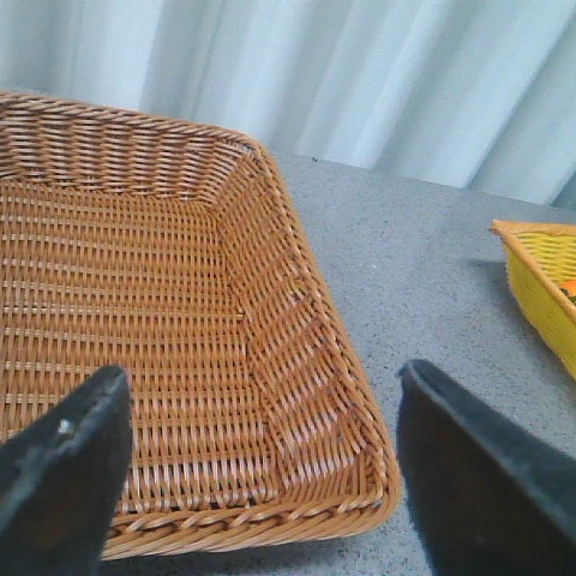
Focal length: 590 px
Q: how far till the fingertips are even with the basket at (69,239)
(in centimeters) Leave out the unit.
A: 28.8
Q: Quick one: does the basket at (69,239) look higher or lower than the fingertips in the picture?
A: higher
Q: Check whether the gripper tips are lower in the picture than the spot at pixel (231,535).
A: no
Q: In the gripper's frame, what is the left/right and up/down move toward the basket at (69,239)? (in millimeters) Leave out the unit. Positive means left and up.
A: [+128, -54]
